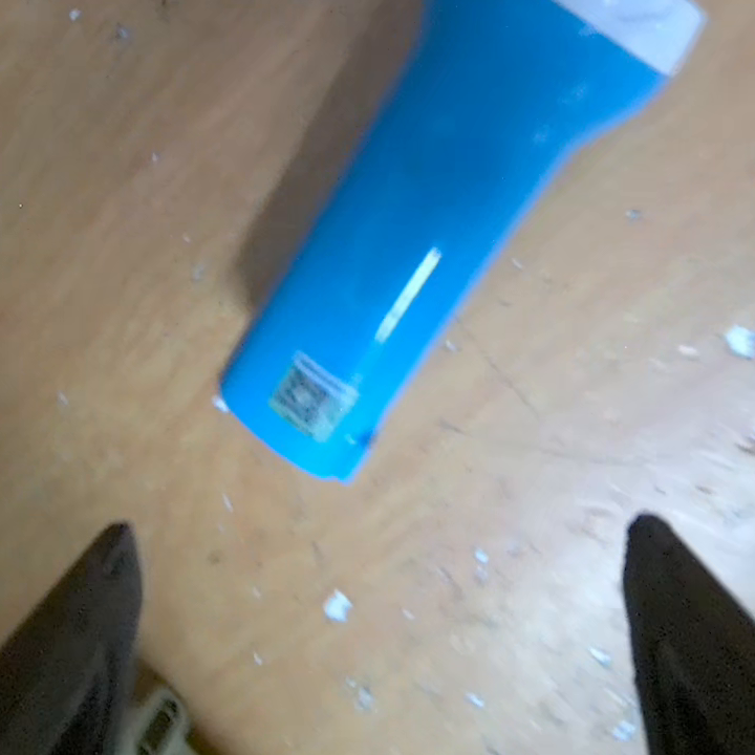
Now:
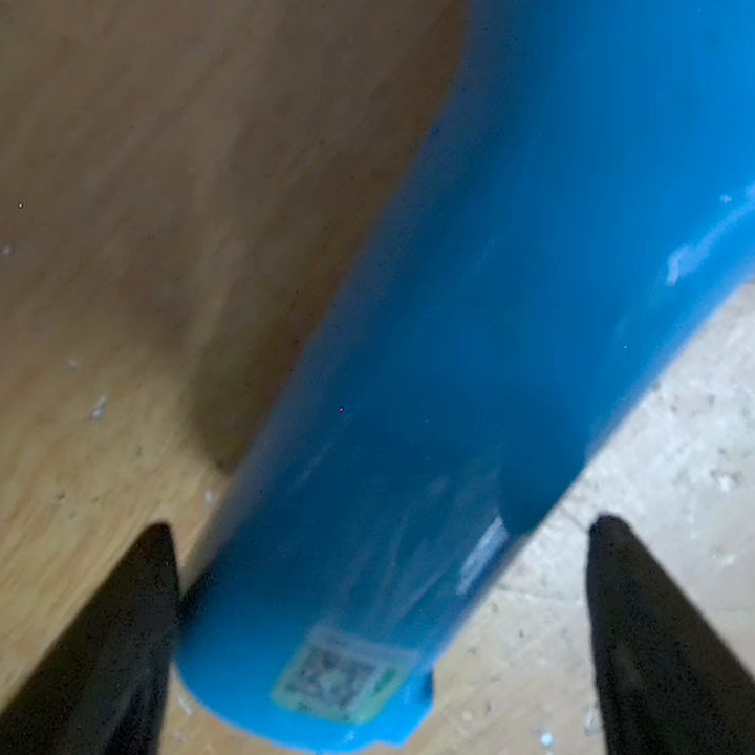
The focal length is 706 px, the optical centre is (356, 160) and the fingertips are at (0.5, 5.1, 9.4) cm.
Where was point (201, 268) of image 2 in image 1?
[276, 181]
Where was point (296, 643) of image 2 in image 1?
[285, 365]
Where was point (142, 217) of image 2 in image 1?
[242, 143]
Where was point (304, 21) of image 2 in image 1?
[358, 25]
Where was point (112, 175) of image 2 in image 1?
[227, 114]
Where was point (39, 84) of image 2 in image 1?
[190, 52]
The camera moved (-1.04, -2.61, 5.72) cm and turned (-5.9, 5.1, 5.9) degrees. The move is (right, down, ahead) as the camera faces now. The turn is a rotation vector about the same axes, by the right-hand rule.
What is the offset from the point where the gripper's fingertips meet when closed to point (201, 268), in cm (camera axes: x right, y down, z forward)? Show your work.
Same point in image 1: (276, 181)
Lens distortion: small
Without the rotation = (276, 181) rotated by (5.9, -5.1, -5.9) degrees = (210, 120)
Disparity in y = 120 - 268 = -148 px
Pixels from centre = 120 - 160 = -40 px
Depth = (focal length * move down - pixels from centre * move ahead) / disparity = (706 * (-2.61) - (-40) * 5.72) / (-148) = (-1842.66 - (-228.8)) / (-148) = -1613.86 / (-148) = 10.9 cm
Right of the camera = (x - centre x) * depth / focal length = (201 - 356) * 10.9 / 706 = -2.4 cm
Down from the camera = (y - centre y) * depth / focal length = (268 - 160) * 10.9 / 706 = 1.7 cm
Offset = (right, down, depth) - fingertips = (-2.4, 1.7, 10.9) - (0.5, 5.1, 9.4) = (-2.9, -3.4, 1.5) cm
Would closing now pinch that exact spot? no
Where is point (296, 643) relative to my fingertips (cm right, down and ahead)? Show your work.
Same point in image 1: (285, 365)
Lens distortion: small
Without the rotation = (285, 365) rotated by (5.9, -5.1, -5.9) degrees = (241, 299)
Disparity in y = 299 - 643 = -344 px
Pixels from centre = 299 - 160 = 139 px
Depth = (focal length * move down - pixels from centre * move ahead) / disparity = (706 * (-2.61) - 139 * 5.72) / (-344) = (-1842.66 - 795.08) / (-344) = -2637.74 / (-344) = 7.7 cm
Right of the camera: about -0.7 cm
Down from the camera: about 4.9 cm
Offset = (right, down, depth) - fingertips = (-0.7, 4.9, 7.7) - (0.5, 5.1, 9.4) = (-1.2, -0.2, -1.7) cm
Would closing now pinch that exact spot? yes
